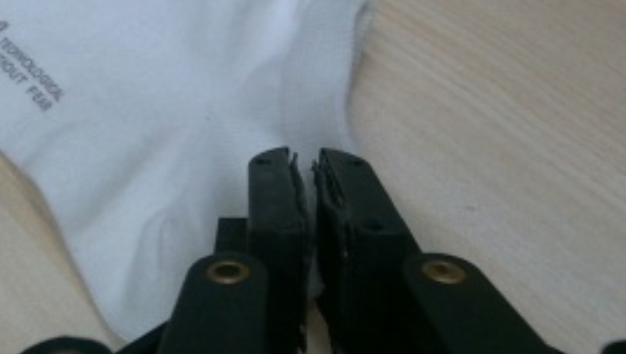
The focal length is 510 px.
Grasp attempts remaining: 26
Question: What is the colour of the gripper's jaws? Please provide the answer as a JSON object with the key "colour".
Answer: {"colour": "black"}

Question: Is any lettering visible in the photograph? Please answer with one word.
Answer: Yes

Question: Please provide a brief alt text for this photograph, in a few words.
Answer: Gripper jaws above fabric on a surface

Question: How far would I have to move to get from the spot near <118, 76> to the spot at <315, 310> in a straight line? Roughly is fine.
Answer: 7 cm

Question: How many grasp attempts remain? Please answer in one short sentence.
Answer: There are 26 grasp attempts remaining.

